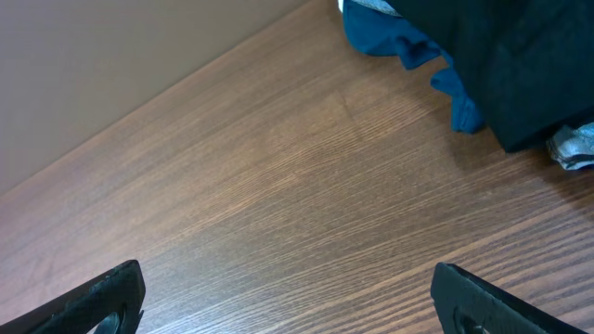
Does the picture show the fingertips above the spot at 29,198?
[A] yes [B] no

[B] no

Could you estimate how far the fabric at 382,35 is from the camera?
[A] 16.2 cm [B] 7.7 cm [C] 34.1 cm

[C] 34.1 cm

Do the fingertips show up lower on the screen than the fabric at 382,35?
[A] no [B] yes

[B] yes

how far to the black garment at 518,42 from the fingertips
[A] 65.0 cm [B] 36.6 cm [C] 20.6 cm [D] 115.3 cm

[C] 20.6 cm

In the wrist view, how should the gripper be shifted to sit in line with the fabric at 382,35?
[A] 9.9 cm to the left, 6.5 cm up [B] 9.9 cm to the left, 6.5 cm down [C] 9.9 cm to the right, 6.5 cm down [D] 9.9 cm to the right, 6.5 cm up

[D] 9.9 cm to the right, 6.5 cm up

